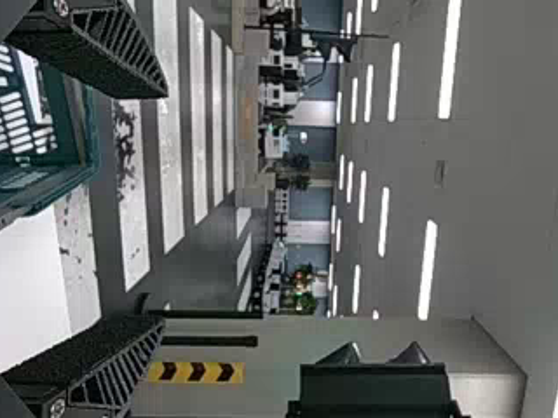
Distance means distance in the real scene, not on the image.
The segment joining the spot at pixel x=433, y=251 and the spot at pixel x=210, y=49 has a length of 355.3 cm.
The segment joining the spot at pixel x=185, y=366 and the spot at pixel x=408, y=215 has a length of 367.3 cm.
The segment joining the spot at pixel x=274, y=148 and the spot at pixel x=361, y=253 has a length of 323.7 cm.
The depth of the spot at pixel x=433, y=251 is 417.9 cm.
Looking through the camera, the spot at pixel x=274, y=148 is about 917.8 cm away.
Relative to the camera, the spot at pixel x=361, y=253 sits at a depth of 851.8 cm.
